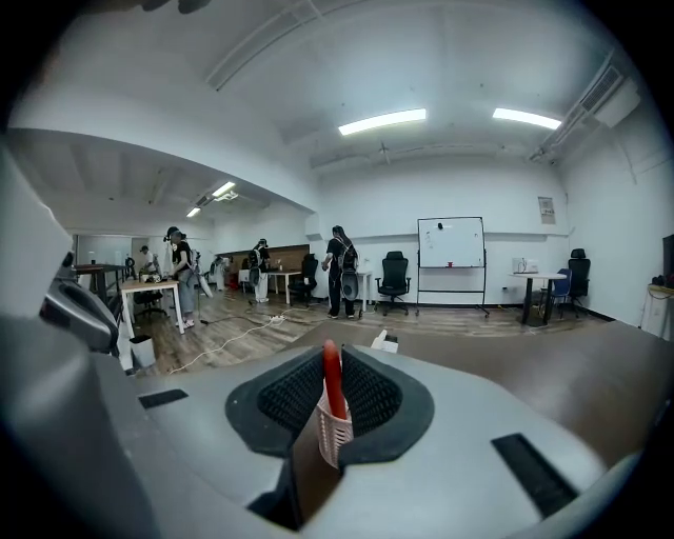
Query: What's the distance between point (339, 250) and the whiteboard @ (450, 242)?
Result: 2.01 metres
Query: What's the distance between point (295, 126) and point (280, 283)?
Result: 3.96 metres
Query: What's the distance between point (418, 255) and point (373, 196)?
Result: 1.56 metres
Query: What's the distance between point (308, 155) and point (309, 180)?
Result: 0.57 metres
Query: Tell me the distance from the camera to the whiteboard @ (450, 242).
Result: 2.48 metres
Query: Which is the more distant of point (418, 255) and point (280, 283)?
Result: point (280, 283)
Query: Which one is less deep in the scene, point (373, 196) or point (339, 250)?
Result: point (339, 250)
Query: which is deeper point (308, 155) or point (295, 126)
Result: point (308, 155)
